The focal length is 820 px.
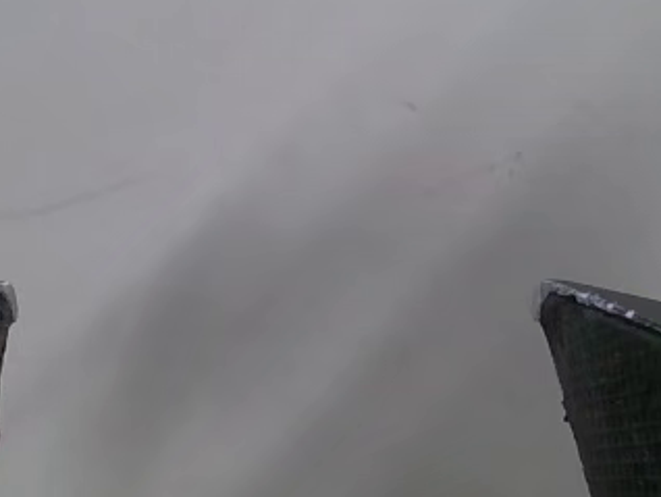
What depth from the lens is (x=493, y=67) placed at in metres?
0.161

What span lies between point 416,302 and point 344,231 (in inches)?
0.75

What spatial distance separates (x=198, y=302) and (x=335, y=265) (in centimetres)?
2.5

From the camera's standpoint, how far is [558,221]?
0.143 m

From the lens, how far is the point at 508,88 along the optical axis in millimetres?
158

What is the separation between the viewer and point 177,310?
0.478 ft

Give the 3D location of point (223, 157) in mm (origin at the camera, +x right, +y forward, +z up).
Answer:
(-21, 161, 18)

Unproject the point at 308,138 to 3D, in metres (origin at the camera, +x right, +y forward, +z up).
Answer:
(-0.004, 0.160, 0.021)

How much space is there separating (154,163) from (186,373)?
0.046 metres

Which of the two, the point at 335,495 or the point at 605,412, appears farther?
the point at 335,495

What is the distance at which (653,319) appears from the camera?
84mm

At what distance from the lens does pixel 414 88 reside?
0.161 m

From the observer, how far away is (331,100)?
0.163m

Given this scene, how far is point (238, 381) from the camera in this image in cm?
13.8

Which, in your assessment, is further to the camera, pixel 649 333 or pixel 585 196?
pixel 585 196

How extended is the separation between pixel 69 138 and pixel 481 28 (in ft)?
0.283

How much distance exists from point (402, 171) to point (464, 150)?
0.012 meters

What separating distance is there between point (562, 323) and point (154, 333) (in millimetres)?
73

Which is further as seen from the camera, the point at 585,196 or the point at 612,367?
the point at 585,196

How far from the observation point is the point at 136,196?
6.26 inches

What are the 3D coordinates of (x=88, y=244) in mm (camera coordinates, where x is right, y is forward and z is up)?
(-47, 155, 1)
